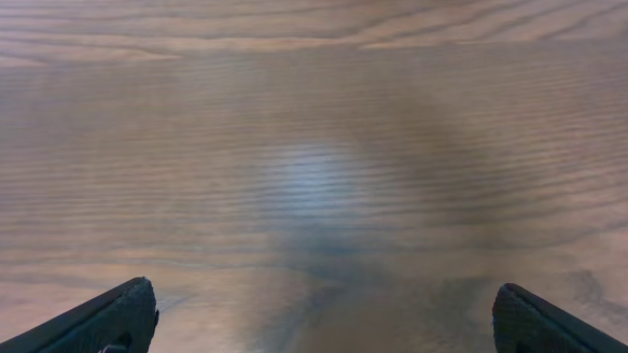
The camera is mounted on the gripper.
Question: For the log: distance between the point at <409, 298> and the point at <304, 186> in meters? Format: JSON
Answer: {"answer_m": 0.087}

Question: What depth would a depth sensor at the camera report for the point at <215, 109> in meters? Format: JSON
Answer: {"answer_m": 0.247}

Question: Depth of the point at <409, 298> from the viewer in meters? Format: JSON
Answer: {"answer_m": 0.181}

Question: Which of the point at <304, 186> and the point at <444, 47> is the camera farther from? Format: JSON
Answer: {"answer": "point at <444, 47>"}

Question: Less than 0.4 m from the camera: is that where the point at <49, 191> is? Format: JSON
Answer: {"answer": true}

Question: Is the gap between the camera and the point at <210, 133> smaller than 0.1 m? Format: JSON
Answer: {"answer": false}

